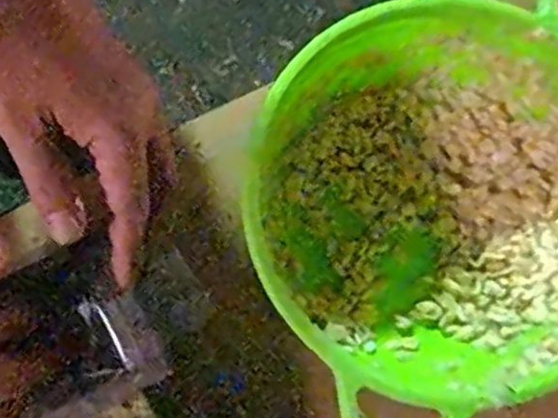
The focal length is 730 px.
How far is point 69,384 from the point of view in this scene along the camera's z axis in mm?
371

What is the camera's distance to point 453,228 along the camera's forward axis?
46.8cm

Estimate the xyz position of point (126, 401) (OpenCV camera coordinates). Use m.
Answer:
(-0.082, 0.103, 0.380)

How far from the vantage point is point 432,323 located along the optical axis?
46.4cm

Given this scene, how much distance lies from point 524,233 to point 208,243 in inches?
7.48

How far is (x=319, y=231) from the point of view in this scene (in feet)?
1.519

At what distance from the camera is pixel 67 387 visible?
37.1cm

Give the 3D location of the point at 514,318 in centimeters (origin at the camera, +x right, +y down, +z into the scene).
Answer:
(13.2, 6.4, 44.9)

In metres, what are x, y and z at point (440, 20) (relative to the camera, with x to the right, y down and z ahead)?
(0.084, -0.102, 0.410)

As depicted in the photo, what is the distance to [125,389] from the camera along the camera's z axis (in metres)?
0.382

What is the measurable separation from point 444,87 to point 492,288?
0.127 meters

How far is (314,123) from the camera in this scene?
0.461 metres

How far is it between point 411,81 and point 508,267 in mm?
127

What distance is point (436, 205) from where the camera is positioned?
471 mm

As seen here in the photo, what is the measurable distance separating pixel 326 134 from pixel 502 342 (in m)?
0.158

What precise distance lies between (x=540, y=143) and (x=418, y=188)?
7.3 cm

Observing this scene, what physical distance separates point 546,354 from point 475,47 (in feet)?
0.562

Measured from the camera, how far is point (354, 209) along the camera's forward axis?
0.467 m
